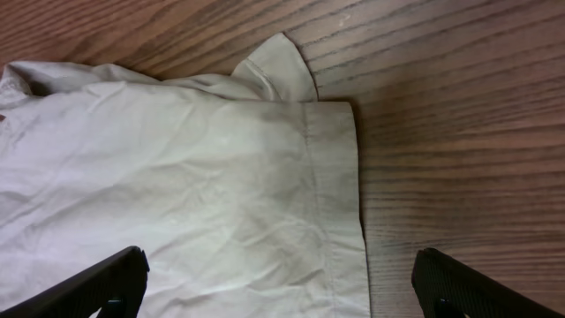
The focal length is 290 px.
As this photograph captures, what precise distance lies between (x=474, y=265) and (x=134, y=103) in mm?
264

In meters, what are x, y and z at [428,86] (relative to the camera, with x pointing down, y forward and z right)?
(-0.042, 0.168, 0.087)

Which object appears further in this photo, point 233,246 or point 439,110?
point 233,246

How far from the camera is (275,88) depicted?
192 millimetres

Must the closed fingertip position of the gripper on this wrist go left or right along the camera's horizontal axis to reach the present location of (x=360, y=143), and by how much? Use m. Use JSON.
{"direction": "right", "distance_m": 0.053}

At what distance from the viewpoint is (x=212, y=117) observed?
19.9 cm

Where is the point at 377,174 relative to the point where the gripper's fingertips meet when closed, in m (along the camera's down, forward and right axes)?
(-0.024, 0.098, 0.066)

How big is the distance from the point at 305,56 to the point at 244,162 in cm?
8.3

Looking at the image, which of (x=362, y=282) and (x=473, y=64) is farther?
(x=362, y=282)

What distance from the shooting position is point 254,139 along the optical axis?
0.663 ft

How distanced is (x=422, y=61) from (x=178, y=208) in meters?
0.197

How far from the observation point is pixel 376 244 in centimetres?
20.9

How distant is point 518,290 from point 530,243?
37 mm

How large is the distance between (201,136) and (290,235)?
0.100 meters

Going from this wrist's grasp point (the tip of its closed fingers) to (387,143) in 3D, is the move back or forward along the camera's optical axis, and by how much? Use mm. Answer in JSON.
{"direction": "forward", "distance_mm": 90}

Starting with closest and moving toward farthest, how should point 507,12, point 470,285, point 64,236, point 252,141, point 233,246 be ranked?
point 470,285 → point 507,12 → point 252,141 → point 233,246 → point 64,236

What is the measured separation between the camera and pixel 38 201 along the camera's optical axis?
26.6cm

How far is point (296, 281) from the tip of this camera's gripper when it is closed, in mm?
143

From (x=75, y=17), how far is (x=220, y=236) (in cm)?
20.3

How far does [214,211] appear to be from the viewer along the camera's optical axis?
22.0cm

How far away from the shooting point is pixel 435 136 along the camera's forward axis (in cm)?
17.5

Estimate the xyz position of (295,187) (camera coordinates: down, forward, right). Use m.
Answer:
(0.022, 0.208, 0.011)

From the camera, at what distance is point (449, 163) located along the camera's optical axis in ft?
0.583

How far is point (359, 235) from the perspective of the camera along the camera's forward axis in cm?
20.9

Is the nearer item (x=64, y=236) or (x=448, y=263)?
(x=448, y=263)

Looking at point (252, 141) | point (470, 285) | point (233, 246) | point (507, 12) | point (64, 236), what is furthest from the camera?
point (64, 236)

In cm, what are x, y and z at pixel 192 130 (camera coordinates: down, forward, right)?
(-2.0, 20.4, -6.3)
